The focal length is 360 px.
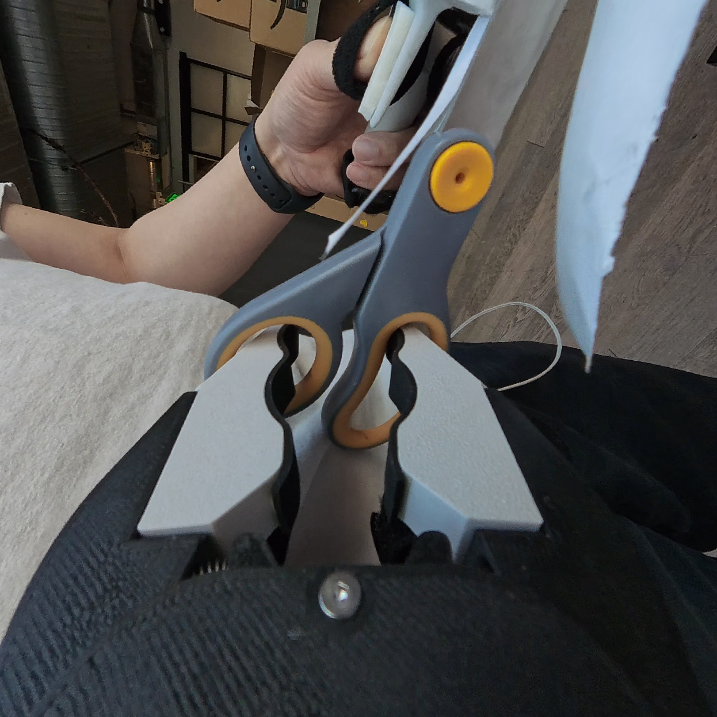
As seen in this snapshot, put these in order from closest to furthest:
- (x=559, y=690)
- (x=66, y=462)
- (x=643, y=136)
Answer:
1. (x=559, y=690)
2. (x=643, y=136)
3. (x=66, y=462)

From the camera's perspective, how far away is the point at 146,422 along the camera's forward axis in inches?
6.63

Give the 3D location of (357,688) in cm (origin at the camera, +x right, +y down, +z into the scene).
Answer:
(0.0, 3.9, 4.3)

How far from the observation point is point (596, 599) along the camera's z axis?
2.19 inches

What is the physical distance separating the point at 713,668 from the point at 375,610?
0.845ft

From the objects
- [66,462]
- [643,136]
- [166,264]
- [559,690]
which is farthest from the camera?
[166,264]

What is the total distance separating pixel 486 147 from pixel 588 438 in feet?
1.04

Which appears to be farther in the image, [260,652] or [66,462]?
[66,462]

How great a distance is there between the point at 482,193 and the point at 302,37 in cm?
274.0

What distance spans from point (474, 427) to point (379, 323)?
4.6cm

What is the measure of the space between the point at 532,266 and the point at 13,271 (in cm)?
154.4

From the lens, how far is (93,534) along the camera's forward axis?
0.06 meters

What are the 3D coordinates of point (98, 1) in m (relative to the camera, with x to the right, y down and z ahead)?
(-1.814, -2.493, 2.337)

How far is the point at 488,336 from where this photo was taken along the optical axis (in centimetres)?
165.5

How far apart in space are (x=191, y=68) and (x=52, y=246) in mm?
5075

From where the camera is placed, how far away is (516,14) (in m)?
0.09

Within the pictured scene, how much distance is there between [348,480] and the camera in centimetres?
14.8

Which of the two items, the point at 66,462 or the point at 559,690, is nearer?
the point at 559,690

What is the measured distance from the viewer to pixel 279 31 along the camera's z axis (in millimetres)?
2027

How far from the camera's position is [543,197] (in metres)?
1.42

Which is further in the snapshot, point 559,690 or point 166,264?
point 166,264

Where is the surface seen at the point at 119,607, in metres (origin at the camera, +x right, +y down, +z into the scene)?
(-0.035, 0.036, 0.053)

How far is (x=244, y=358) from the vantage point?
0.344ft
